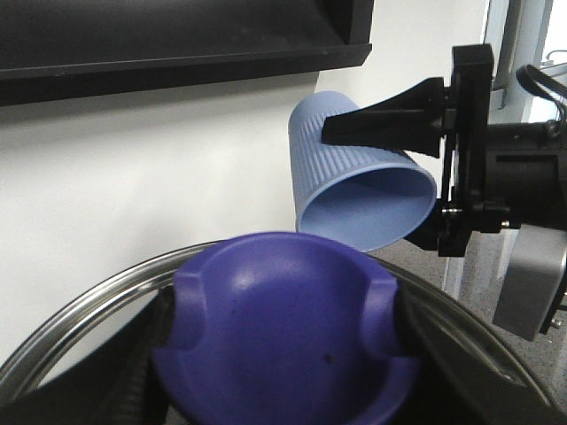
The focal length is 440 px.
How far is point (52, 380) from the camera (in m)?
0.068
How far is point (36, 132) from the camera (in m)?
0.346
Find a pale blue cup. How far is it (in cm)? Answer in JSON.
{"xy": [361, 197], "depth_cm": 31.4}
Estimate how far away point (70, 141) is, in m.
0.364
